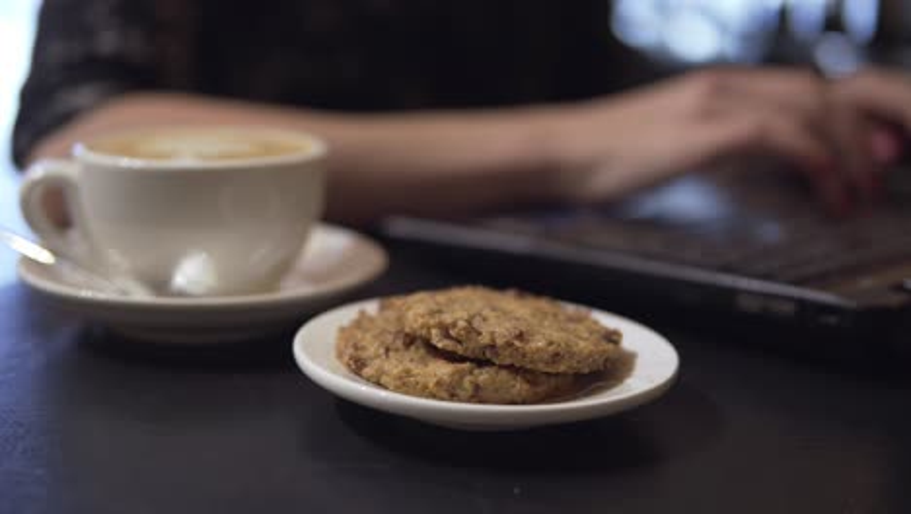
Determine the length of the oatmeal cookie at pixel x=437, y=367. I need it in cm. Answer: 8.7
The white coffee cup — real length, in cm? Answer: 13.2
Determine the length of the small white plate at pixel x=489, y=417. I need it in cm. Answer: 13.4
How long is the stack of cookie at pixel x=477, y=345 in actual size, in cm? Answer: 10.3
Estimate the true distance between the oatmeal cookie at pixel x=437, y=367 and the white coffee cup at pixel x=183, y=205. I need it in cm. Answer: 17.2
